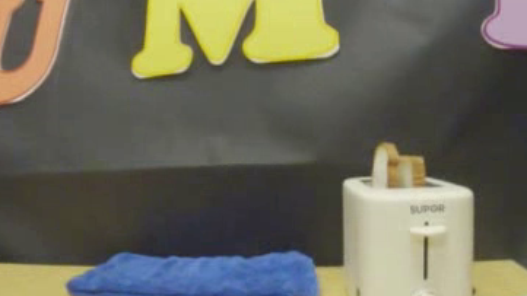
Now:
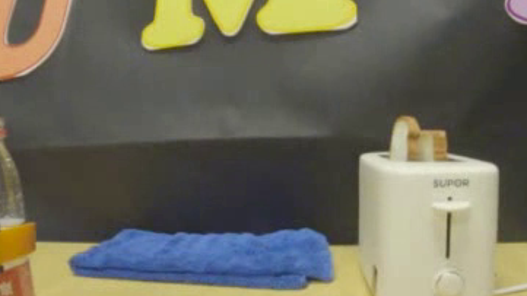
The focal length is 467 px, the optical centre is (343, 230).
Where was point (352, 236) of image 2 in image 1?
[337, 258]
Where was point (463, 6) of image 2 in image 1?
[441, 32]
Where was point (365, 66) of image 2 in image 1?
[348, 92]
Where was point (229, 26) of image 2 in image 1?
[217, 55]
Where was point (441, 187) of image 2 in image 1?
[418, 212]
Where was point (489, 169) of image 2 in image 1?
[465, 194]
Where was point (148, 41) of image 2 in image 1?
[138, 69]
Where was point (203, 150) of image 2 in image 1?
[193, 176]
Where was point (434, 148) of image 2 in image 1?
[412, 173]
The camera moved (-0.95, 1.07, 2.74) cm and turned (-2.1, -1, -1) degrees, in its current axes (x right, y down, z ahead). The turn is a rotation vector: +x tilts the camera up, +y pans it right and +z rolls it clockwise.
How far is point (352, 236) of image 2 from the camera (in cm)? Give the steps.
Same point in image 1: (337, 258)
Lens distortion: small
With the camera's turn undone = (337, 258) rotated by (2.1, 1, 1) degrees = (345, 241)
Disparity in x = 345 - 352 = -7 px, too small to triangulate
Estimated depth: about 71.8 cm
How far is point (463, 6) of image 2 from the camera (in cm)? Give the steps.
Same point in image 1: (441, 32)
Lens distortion: too large to triangulate
Estimated depth: about 57.3 cm
